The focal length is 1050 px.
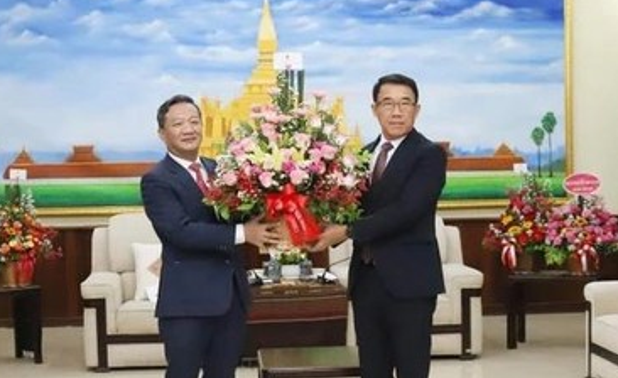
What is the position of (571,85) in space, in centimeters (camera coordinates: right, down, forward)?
(248, -98, 1000)

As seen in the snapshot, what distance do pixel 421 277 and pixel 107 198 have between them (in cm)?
565

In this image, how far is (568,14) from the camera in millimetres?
10016

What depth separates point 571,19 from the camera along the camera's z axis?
395 inches

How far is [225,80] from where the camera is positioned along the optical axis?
9765 mm

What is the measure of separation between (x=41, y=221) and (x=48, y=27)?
1776mm

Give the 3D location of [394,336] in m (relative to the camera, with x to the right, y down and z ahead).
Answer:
(0.38, 0.65, 4.65)

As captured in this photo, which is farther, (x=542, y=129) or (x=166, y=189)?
(x=542, y=129)

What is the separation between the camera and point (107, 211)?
969cm

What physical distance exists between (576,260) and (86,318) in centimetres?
389

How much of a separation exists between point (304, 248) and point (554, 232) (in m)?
4.35

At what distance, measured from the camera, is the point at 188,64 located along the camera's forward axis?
9736mm

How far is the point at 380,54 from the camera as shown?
9.88m

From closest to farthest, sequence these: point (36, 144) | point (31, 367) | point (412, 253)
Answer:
point (412, 253), point (31, 367), point (36, 144)

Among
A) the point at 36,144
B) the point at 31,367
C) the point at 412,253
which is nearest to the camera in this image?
the point at 412,253

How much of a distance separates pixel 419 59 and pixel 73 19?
127 inches

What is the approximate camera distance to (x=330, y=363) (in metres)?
5.34

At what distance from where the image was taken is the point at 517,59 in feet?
32.8

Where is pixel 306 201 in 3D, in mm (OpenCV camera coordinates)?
(-11, 54, 4410)

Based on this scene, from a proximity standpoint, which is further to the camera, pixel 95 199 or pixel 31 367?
pixel 95 199

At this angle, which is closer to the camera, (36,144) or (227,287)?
(227,287)

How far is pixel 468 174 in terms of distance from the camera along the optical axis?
32.6 ft

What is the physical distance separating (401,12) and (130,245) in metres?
3.42
